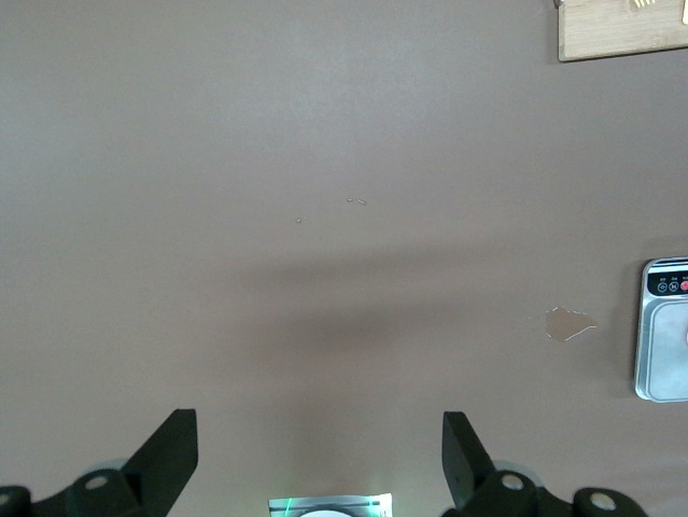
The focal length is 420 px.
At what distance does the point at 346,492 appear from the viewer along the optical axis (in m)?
0.647

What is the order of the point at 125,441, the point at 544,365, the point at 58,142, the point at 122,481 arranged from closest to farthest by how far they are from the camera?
the point at 122,481, the point at 58,142, the point at 544,365, the point at 125,441

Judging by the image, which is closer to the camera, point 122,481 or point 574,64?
point 122,481

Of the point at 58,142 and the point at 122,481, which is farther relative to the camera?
the point at 58,142

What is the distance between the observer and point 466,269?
0.561 m

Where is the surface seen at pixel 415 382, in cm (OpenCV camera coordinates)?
(10.3, 18.0, 60.1)

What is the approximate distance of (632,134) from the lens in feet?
1.685

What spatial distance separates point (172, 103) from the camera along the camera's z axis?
1.720 feet

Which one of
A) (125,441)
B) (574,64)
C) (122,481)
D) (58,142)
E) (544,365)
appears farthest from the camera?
(125,441)

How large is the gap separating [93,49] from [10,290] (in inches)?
13.84

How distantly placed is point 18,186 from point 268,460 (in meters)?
0.522

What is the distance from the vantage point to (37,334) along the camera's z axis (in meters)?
0.603

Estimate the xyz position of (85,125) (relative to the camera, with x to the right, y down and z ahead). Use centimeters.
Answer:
(-33.0, -17.0, 53.4)

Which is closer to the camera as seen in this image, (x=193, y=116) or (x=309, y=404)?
(x=193, y=116)

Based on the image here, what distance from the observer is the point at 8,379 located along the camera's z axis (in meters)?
0.621

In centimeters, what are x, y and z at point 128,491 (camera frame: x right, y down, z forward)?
(-5.4, 5.8, 10.3)

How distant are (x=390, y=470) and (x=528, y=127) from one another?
20.77 inches

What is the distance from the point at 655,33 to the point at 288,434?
705 millimetres

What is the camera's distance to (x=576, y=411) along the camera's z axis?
60.2cm

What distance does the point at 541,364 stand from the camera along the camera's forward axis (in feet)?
1.929

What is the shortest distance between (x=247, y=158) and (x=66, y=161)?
0.239 metres

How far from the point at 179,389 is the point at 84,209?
0.936 feet

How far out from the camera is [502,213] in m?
0.542
